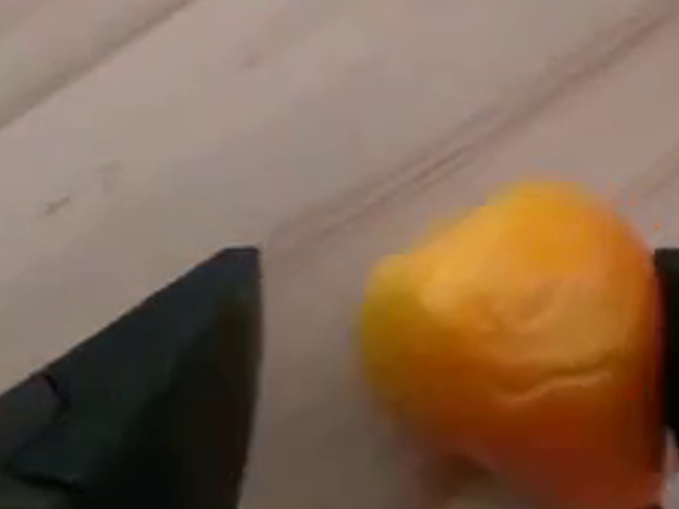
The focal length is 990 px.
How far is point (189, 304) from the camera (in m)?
0.089
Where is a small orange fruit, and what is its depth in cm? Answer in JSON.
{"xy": [522, 343], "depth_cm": 9.2}
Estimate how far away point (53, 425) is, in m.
0.066
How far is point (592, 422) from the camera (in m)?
0.092
